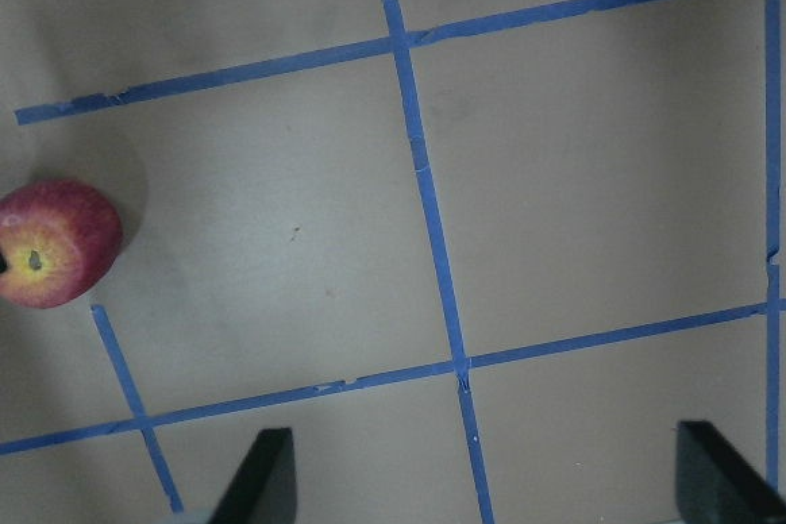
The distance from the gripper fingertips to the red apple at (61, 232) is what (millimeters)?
About 309 millimeters straight-line.
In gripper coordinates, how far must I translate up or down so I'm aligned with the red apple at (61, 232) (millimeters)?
Move the gripper 23 millimeters up.
